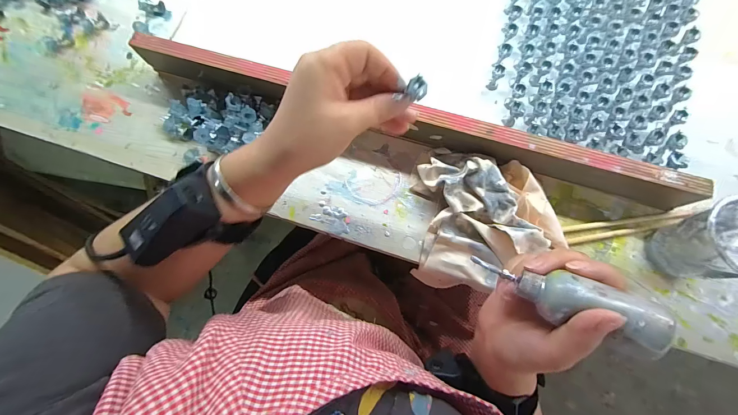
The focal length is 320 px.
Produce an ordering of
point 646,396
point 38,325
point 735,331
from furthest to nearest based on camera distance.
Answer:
point 646,396
point 735,331
point 38,325

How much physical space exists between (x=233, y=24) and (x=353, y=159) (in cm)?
26.8

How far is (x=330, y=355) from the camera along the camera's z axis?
20.7cm

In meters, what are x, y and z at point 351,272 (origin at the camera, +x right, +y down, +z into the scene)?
(-0.025, 0.094, 0.459)

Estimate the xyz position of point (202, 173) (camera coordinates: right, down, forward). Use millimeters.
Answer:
(-127, -26, 243)

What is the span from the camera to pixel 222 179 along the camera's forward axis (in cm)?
24.1

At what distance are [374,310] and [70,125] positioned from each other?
0.420 m

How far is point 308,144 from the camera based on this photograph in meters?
0.223

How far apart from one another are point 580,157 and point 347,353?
276mm

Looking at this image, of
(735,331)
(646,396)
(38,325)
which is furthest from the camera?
(646,396)

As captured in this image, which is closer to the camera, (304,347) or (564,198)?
(304,347)

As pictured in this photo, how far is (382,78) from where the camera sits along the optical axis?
236 mm

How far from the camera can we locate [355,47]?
219 mm

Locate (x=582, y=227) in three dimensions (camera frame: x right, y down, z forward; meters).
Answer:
(0.223, 0.021, 0.332)

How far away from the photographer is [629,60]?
0.350 meters

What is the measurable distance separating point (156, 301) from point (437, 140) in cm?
30.3

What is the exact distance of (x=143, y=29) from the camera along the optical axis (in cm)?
39.6

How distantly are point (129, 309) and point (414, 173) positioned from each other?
0.904 ft

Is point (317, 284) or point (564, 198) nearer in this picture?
point (564, 198)

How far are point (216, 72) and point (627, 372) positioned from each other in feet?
4.525

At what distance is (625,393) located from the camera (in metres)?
1.014

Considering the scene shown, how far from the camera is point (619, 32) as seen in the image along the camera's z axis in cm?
36.0

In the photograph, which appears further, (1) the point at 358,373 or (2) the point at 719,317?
(2) the point at 719,317
